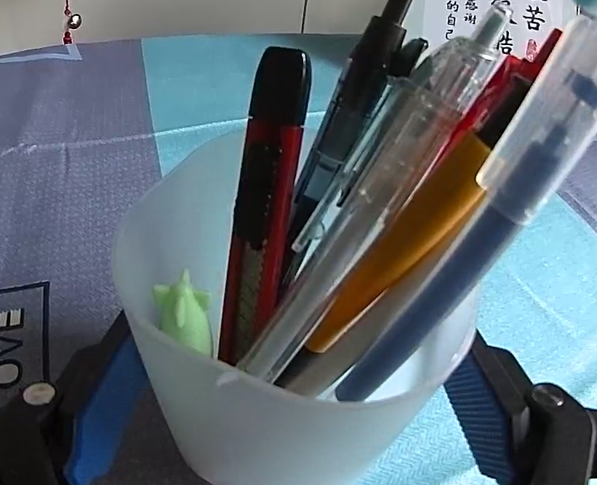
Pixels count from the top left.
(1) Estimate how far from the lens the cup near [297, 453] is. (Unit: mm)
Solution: It's about 84 mm away.
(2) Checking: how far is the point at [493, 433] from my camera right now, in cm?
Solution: 7.5 cm, roughly.
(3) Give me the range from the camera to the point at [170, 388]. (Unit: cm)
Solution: 8.7 cm or so.
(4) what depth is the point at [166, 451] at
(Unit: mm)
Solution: The depth is 134 mm.
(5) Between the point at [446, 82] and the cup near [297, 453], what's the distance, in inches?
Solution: That's roughly 3.1 in.
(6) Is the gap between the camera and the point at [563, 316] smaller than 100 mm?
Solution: nope
